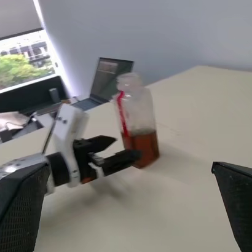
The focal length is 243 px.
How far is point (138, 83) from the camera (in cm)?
38.6
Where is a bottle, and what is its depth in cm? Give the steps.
Pixel: (135, 126)
Opposite edges: (126, 73), (147, 165)
Span in pixels = √((147 - 126)² + (165 - 73)²) = 94 px
Actual span ≈ 16.2 cm
Distance = focal length · actual span / span in pixels = 243 · 16.2 / 94 = 41.9 cm
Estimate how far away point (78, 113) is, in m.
0.31
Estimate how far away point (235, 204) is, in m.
0.09
